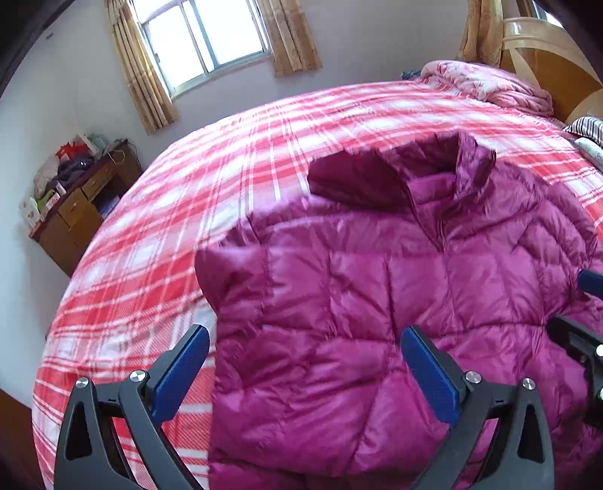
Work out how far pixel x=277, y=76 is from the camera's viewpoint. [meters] Around 1.46 m.
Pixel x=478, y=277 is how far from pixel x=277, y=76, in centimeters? Around 205 cm.
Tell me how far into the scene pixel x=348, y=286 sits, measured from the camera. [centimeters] About 16 cm from the camera.
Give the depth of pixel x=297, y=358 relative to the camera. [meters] I'd estimate 0.13 m.
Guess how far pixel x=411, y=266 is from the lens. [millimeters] Somewhere near 170 mm.
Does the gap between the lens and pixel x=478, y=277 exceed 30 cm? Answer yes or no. No
